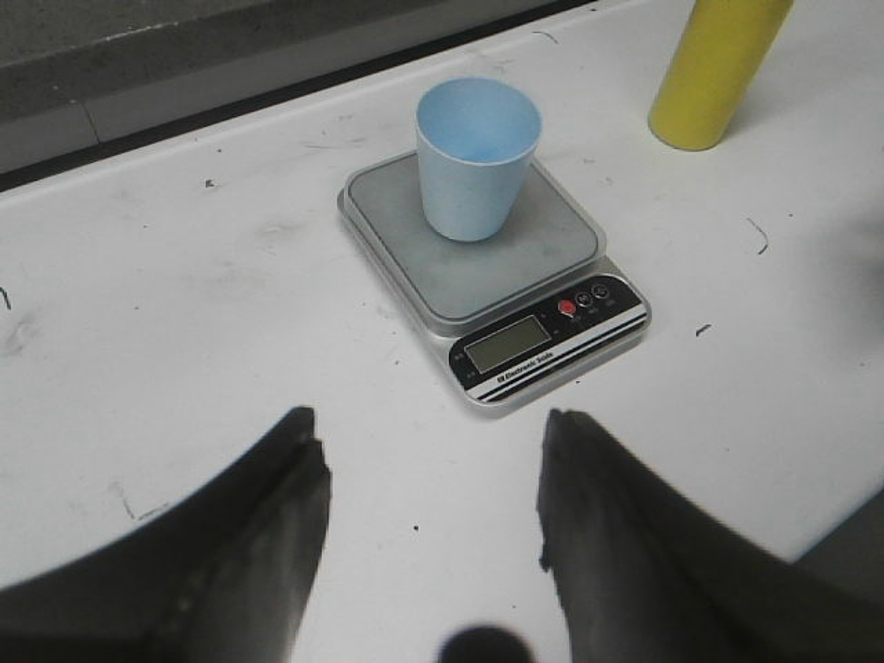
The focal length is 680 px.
**Question:** what length is the cup located at (477, 123)
(in mm) Reply in plain English.
**Answer:** 99 mm, roughly.

**Question:** Determine the physical width of the cup located at (477, 123). (in mm) Reply in plain English.
**Answer:** Just about 64 mm.

**Question:** How far from the camera would you say the cup located at (477, 123) is, in mm? Reply in plain English.
**Answer:** That's 432 mm.

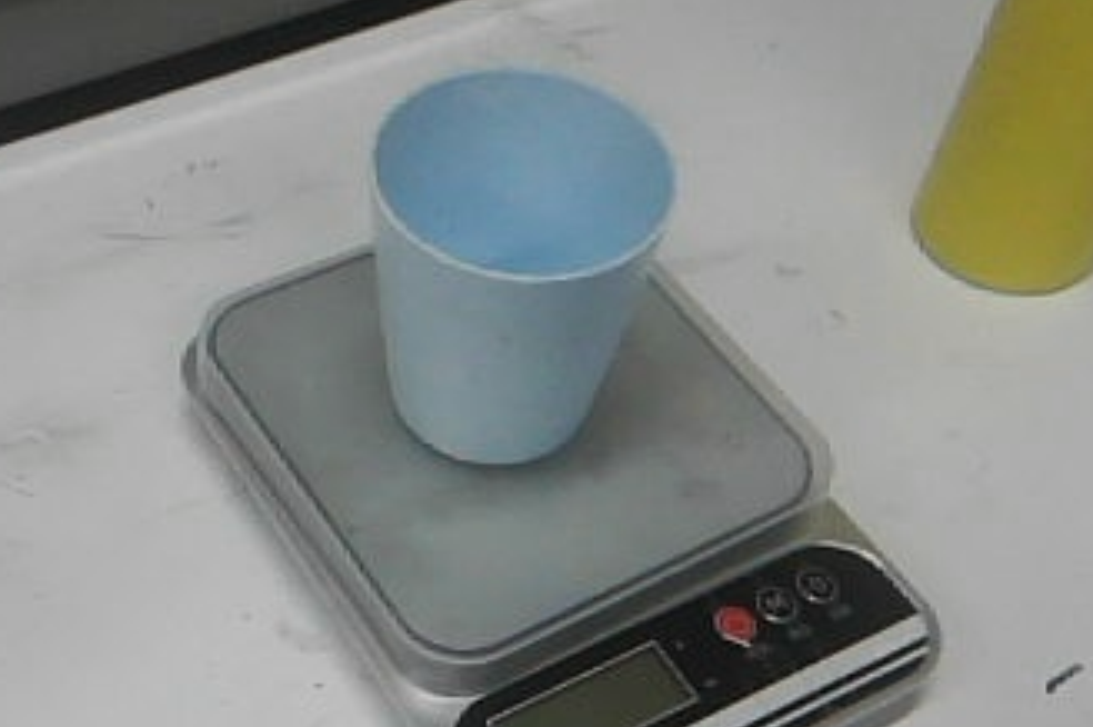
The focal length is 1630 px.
**Question:** How far from the camera would you say the scale located at (621, 631) is, in mm? Reply in plain English.
**Answer:** That's 437 mm.

